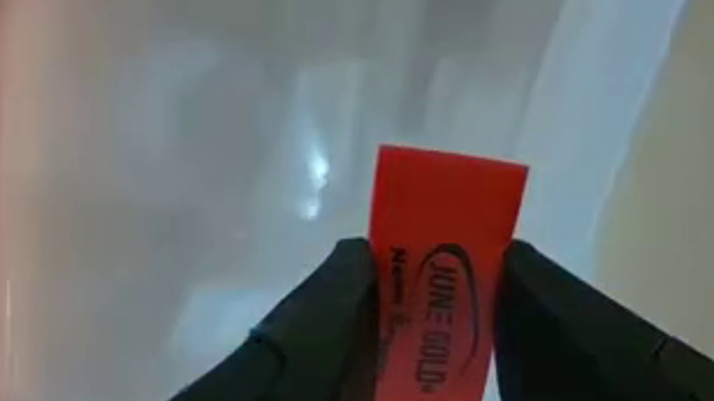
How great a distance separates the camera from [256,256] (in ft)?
0.636

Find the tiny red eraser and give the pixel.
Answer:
[441,281]

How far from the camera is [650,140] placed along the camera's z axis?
0.168 m

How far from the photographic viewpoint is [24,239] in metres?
0.195

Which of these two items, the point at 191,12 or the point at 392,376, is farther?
the point at 191,12

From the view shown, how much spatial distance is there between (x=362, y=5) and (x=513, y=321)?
0.088 meters

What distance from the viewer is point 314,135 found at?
0.175 metres

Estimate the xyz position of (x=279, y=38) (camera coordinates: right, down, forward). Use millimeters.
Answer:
(-17, -36, 164)

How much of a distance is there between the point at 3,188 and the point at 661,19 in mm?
160

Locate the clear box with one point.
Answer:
[258, 26]

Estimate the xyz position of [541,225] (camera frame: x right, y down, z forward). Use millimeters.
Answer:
(44, 6, 181)

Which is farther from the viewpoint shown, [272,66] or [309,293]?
[272,66]

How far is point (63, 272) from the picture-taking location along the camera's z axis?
0.199 metres

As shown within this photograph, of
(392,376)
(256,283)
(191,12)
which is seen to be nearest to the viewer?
(392,376)

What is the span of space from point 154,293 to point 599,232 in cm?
11.5

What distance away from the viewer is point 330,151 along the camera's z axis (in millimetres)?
176

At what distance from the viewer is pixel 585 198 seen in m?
0.177

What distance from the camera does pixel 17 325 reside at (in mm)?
208

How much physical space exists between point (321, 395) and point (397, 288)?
0.129ft
